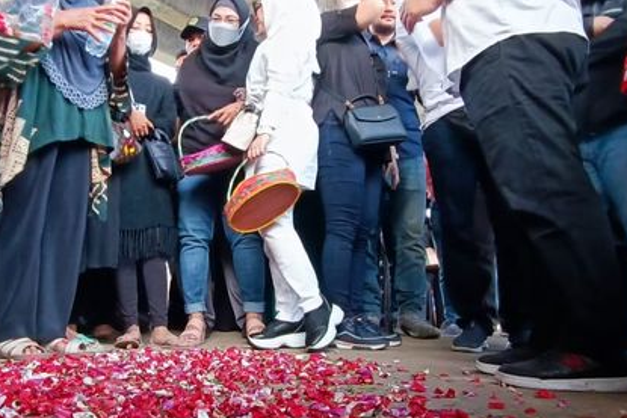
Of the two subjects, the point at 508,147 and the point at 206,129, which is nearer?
the point at 508,147

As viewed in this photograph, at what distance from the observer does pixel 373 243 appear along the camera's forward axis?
3666mm

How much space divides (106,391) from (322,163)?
1.98 metres

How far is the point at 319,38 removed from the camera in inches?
139

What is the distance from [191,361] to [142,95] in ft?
6.29

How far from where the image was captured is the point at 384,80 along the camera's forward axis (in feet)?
12.2

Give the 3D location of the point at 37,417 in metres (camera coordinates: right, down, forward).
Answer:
(-0.59, 0.45, 1.23)

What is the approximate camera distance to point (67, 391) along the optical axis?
1502 millimetres

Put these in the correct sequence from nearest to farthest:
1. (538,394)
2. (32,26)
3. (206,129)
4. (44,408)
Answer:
(44,408) < (538,394) < (32,26) < (206,129)

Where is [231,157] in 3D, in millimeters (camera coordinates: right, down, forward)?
(-453, -281, 3291)

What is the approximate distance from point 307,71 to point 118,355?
174 cm

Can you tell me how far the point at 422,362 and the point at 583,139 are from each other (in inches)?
47.4

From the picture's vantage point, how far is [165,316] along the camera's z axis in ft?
11.2

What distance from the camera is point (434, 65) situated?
3.32 metres

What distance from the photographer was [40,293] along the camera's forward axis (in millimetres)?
2516

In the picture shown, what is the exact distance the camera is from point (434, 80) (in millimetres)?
3289

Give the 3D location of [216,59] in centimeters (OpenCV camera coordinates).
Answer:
(-62, -95, 378)

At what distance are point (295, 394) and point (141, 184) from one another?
2130 mm

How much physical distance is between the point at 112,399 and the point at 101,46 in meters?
1.80

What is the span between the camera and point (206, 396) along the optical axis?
1.53m

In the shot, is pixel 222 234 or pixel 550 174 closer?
pixel 550 174

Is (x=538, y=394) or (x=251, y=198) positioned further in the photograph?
(x=251, y=198)

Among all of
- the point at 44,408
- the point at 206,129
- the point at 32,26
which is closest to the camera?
the point at 44,408
